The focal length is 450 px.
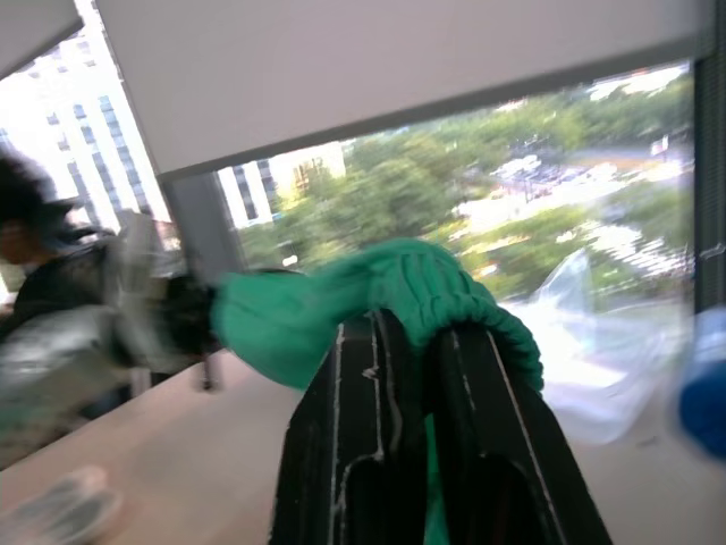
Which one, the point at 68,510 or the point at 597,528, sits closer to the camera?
the point at 597,528

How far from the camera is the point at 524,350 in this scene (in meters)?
0.078

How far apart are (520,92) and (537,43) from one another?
0.235ft

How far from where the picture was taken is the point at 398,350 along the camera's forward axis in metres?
0.072

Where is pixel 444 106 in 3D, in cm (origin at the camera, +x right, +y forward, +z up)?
(13.9, 75.5, 27.9)

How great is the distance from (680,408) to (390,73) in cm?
67.2

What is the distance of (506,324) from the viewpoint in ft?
0.260

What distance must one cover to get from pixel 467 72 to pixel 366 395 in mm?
748

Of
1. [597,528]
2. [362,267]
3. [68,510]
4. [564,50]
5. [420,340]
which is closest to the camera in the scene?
[597,528]

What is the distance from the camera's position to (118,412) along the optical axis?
26.68 inches

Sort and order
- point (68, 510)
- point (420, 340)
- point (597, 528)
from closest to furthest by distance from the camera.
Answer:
1. point (597, 528)
2. point (420, 340)
3. point (68, 510)

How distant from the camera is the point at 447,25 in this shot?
2.291 feet

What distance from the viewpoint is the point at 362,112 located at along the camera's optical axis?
0.834 metres

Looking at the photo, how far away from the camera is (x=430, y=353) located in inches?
3.00

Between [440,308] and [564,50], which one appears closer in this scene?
[440,308]

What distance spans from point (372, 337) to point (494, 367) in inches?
0.77

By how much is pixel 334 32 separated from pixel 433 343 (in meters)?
0.853

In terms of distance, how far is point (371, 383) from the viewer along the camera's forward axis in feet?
0.212

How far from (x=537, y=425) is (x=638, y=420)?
1.332ft

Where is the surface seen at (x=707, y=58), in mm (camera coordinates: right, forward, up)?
(396, 504, 243)

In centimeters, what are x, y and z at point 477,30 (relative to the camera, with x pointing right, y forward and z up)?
(17.6, 67.8, 36.9)

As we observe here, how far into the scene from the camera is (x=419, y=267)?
91 millimetres

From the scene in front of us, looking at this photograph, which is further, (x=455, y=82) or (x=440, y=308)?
(x=455, y=82)
